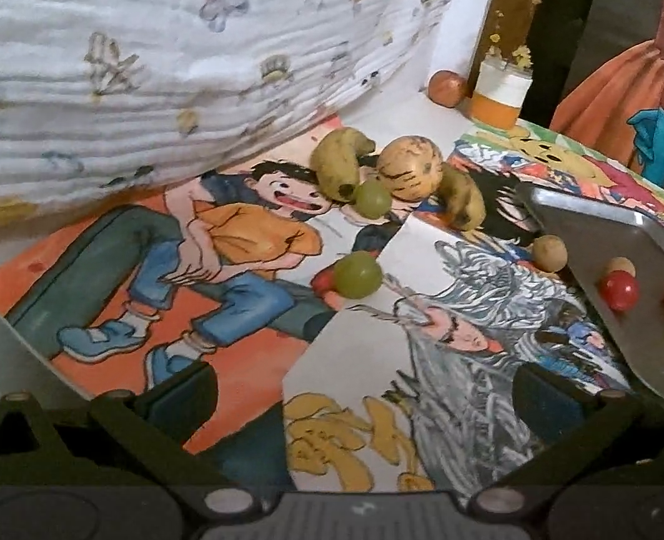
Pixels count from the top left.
* **depth to the patterned white cloth at (x=110, y=7):** 16.1 centimetres
* **depth to the tan ball at (x=550, y=251):** 31.1 centimetres
* **the patterned white cloth at (x=110, y=7) to the brown ball at (x=448, y=89) straight line:** 60.7 centimetres
* **far object the brown ball at (x=448, y=89) vs the striped round fruit at (x=411, y=168):** the brown ball
* **depth order the orange-and-white jar at (x=497, y=92) vs the spot at pixel (x=123, y=314) - farther:** the orange-and-white jar at (x=497, y=92)
* **distance camera to the red ball at (x=619, y=290):** 28.3 centimetres
